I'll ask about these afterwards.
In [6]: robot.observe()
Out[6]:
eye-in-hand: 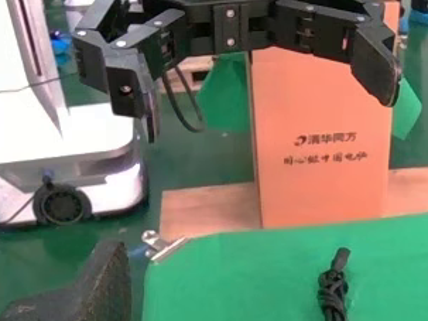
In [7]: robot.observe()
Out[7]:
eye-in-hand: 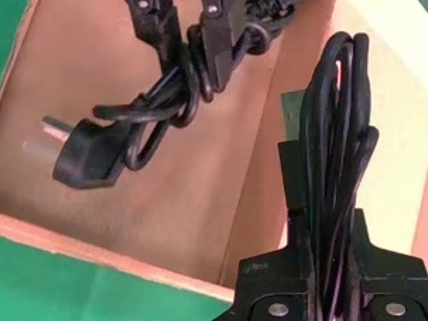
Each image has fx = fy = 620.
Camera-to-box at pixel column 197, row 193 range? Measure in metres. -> About 0.42 m
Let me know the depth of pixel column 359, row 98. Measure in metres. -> About 0.14 m
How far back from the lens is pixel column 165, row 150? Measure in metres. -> About 0.42 m
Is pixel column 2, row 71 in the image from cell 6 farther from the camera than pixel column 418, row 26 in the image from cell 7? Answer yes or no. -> Yes
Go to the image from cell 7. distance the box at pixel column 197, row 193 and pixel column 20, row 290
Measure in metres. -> About 0.13 m
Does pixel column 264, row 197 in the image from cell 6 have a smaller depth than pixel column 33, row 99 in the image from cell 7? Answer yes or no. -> No
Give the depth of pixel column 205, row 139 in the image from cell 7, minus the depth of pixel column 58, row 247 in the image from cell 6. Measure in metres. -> -1.67 m
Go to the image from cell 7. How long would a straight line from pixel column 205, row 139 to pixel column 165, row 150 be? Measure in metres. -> About 0.03 m
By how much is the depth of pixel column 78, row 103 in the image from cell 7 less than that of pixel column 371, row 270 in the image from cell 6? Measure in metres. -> 0.47 m
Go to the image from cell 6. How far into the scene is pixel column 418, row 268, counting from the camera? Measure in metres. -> About 0.87 m
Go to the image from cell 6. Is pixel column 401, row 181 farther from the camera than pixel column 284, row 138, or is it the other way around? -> Pixel column 401, row 181
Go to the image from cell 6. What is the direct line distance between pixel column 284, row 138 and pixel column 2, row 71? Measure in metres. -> About 0.90 m
